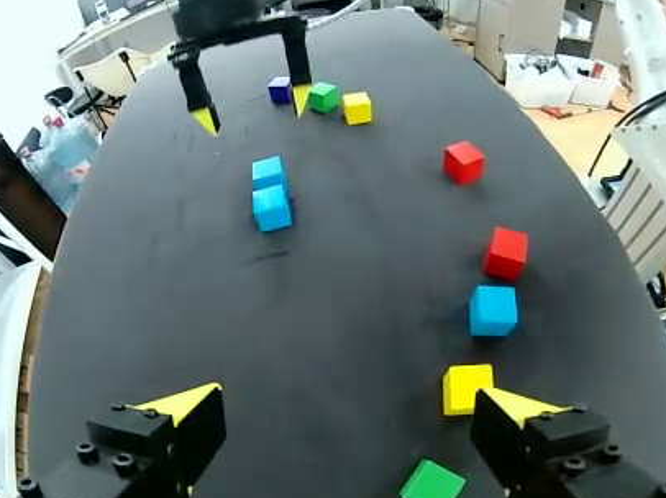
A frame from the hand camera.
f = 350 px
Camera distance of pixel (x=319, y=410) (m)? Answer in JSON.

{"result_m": 0.236}

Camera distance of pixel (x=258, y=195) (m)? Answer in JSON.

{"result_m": 0.327}

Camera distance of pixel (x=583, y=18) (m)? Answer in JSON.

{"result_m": 1.402}

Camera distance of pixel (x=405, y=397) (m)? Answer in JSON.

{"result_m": 0.234}

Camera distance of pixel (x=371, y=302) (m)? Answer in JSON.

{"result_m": 0.282}

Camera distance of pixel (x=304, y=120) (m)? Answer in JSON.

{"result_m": 0.441}

